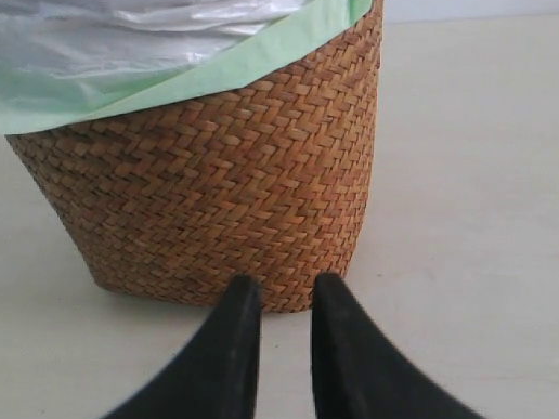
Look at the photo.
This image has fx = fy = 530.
- I'd like the distance from the camera to the spot at pixel [544, 376]. Use centimeters. Tell me briefly.
- The spot at pixel [544, 376] sits about 26.8 cm away.
- How far into the scene is the wastebasket seen at [224, 192], counting from the camera in centimeters? Tell me briefly.
- Its depth is about 24.3 cm.
- How far does the camera sit from the spot at pixel [24, 231] in centimeters? Tell me briefly.
- The spot at pixel [24, 231] sits about 41.1 cm away.
- Work out how far the spot at pixel [57, 35] is from the camera's viewpoint. Use centimeters. Tell me briefly.
- Somewhere near 18.3 cm.
- For the log: distance between the wastebasket seen at [224, 192] and the spot at pixel [544, 376] in centimeters? Tell me briefly.
- Around 18.0 cm, point to point.
- Which is nearer to the camera, would you say: the spot at pixel [504, 70] or the spot at pixel [100, 105]? Tell me briefly.
- The spot at pixel [100, 105] is nearer.
